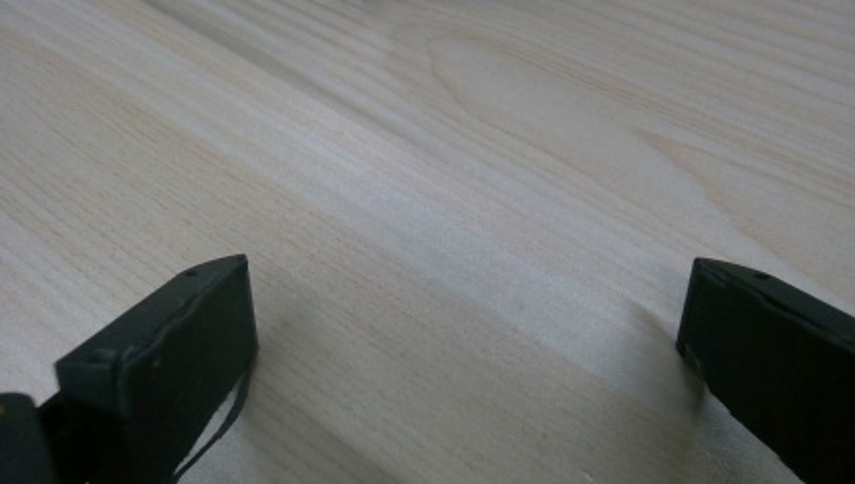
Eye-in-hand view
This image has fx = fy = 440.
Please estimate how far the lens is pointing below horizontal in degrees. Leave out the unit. 63
